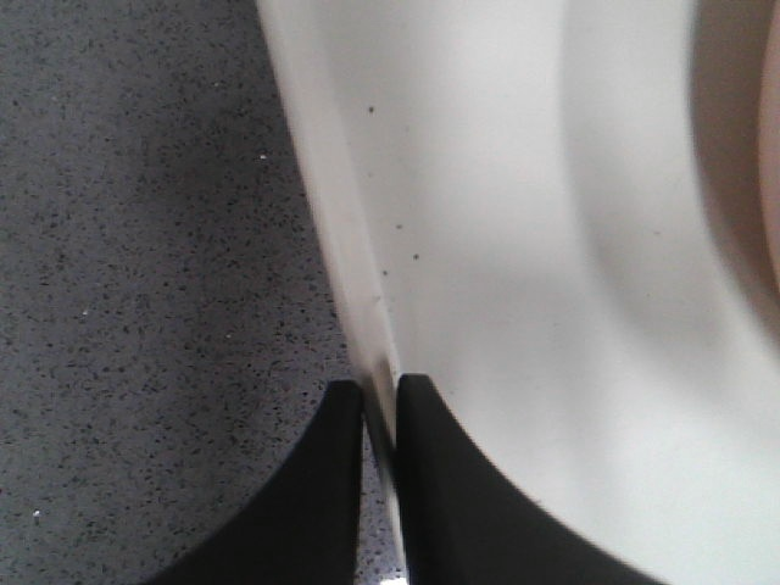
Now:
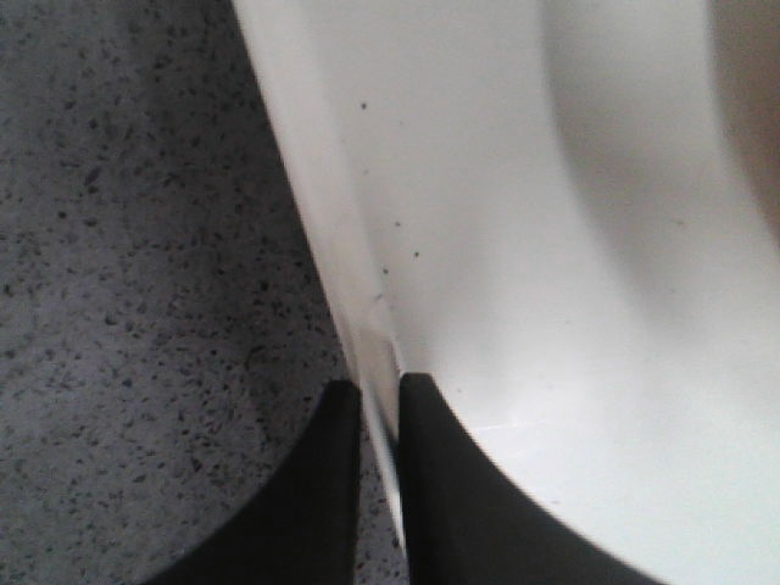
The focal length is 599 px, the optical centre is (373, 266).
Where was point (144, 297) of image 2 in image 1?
[208, 333]
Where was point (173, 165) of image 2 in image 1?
[233, 256]
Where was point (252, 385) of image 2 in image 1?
[271, 386]
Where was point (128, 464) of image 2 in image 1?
[187, 443]
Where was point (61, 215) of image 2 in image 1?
[163, 285]
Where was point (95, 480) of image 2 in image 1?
[164, 455]
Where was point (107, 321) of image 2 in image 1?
[184, 348]
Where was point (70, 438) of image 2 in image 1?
[150, 426]
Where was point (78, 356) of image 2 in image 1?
[163, 371]
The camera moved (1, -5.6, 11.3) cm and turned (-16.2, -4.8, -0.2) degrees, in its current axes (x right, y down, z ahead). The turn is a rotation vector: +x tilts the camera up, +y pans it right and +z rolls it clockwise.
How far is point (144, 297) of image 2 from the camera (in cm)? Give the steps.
In image 1: (208, 333)
Lens distortion: small
With the camera's turn undone = (208, 333) rotated by (16.2, 4.8, 0.2) degrees = (260, 162)
Disparity in y = 162 − 297 = -135 px
Pixels from centre = 162 − 266 = -104 px
Depth = (focal length × move down − pixels from centre × move ahead) / disparity = (599 × (-5.6) − (-104) × 11.3) / (-135) = (-3354.4 − (-1175.2)) / (-135) = -2179.2 / (-135) = 16.1 cm
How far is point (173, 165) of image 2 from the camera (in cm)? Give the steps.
In image 1: (233, 256)
Lens distortion: small
With the camera's turn undone = (233, 256) rotated by (16.2, 4.8, 0.2) degrees = (281, 82)
Disparity in x = 281 − 173 = 108 px
Pixels from centre = 281 − 373 = -92 px
Depth = (focal length × move right − pixels from centre × move ahead) / disparity = (599 × 1 − (-92) × 11.3) / 108 = (599 − (-1039.6)) / 108 = 1638.6 / 108 = 15.2 cm
